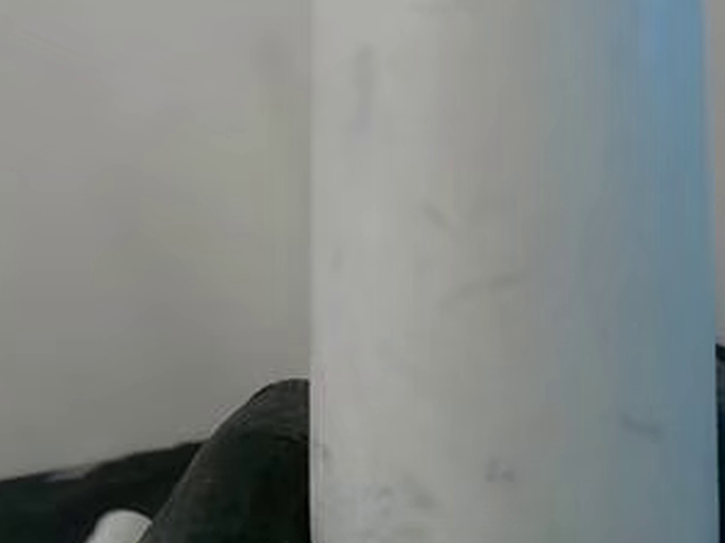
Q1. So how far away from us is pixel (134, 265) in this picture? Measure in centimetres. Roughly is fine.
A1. 83

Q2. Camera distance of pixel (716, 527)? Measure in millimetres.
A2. 65

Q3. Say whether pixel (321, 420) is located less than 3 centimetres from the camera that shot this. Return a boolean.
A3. False

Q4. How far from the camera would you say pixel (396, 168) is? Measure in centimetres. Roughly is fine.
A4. 6

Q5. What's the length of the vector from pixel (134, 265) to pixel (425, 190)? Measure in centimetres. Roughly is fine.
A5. 79

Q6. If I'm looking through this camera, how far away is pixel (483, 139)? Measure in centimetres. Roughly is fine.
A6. 6

